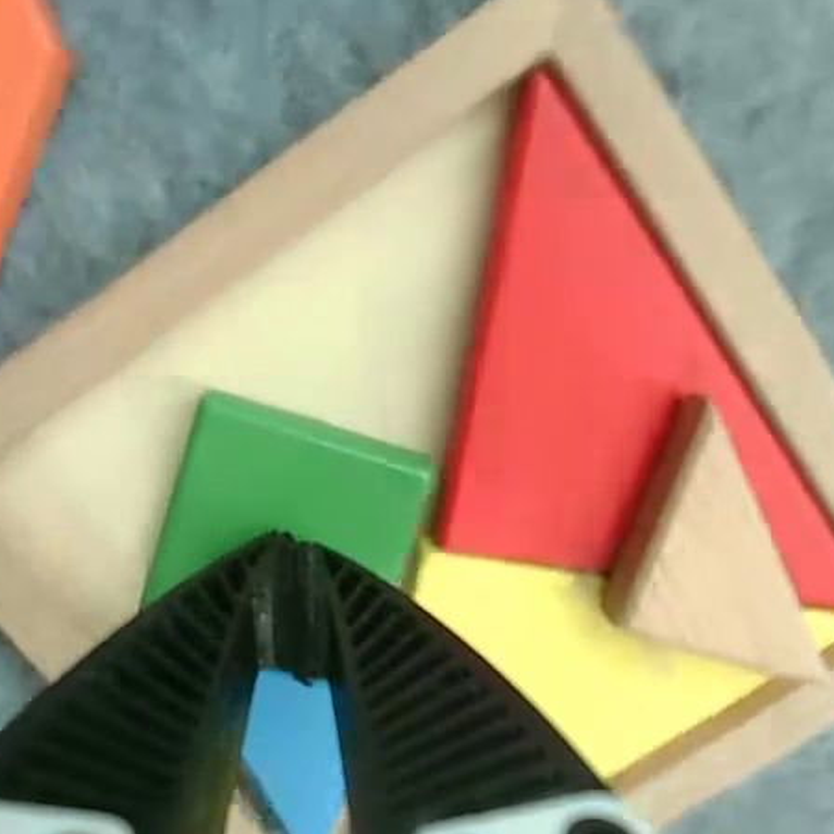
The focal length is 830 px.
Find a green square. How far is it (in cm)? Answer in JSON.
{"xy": [293, 487], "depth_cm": 11.5}
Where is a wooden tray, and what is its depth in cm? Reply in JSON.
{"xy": [200, 241], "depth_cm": 10.8}
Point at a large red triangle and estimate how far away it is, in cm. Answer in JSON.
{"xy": [585, 333], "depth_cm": 11.2}
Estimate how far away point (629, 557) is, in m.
0.12
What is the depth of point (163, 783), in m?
0.08
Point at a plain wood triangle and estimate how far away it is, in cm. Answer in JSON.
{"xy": [709, 553], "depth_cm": 11.2}
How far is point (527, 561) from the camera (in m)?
0.12
